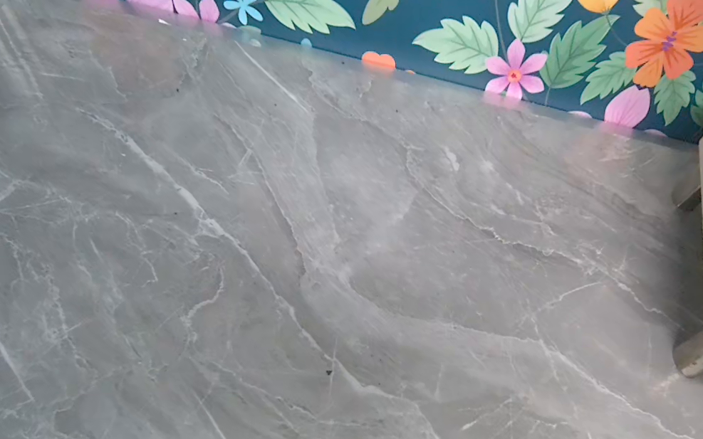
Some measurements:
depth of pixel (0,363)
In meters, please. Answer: Somewhere near 0.293 meters.
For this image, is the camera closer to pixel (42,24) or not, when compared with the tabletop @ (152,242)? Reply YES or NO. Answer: NO
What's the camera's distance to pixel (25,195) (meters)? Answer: Looks like 0.359 meters.
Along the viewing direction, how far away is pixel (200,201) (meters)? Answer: Estimated at 0.364 meters.
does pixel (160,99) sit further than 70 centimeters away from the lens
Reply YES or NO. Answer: NO
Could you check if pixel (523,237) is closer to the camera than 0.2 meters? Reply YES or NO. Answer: NO
